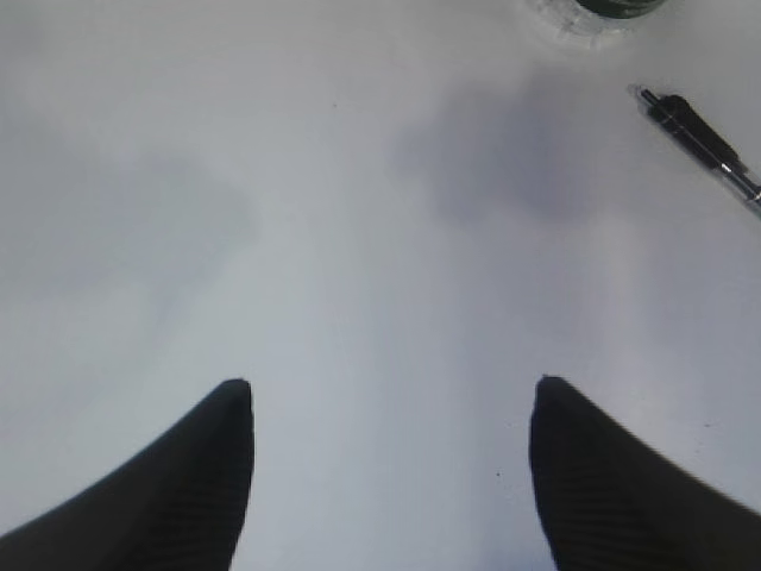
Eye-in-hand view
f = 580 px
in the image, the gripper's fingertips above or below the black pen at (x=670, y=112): below
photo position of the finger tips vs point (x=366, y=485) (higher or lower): higher
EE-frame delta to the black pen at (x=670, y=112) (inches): right: 5.4, up: 1.6, forward: 7.6
